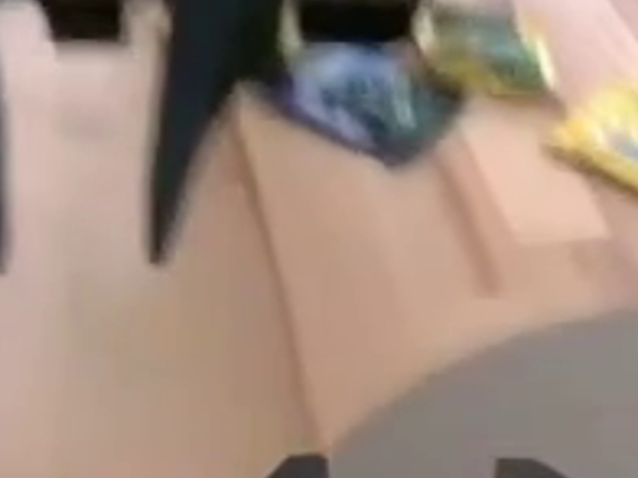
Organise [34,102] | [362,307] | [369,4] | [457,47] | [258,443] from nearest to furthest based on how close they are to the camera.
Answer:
[369,4] < [258,443] < [362,307] < [34,102] < [457,47]

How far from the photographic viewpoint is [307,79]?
0.468 m

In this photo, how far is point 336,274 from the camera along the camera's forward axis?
383mm

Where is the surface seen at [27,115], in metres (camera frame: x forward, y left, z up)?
(0.434, 0.118, 0.050)

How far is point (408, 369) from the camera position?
0.352 metres

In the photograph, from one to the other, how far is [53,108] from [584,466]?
25.5 cm

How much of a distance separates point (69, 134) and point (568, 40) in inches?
9.69

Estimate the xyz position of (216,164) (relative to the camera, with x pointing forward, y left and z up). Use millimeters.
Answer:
(423, 40, 29)

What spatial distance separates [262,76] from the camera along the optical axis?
282 millimetres

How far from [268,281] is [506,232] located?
3.84 inches

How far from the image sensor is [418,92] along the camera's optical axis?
0.469m

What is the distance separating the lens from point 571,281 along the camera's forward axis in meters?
0.393

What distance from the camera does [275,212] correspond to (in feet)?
1.327

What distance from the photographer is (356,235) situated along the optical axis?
1.311ft

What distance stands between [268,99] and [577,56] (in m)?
0.157

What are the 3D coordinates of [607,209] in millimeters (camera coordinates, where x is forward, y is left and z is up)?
(427, -116, 11)

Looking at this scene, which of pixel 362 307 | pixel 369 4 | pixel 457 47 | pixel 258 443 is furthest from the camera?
pixel 457 47

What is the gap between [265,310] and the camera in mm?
365

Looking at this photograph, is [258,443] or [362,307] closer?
[258,443]

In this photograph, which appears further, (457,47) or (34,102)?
(457,47)

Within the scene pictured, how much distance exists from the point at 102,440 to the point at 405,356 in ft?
0.343

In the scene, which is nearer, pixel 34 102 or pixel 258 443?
pixel 258 443

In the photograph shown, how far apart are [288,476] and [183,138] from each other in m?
0.161
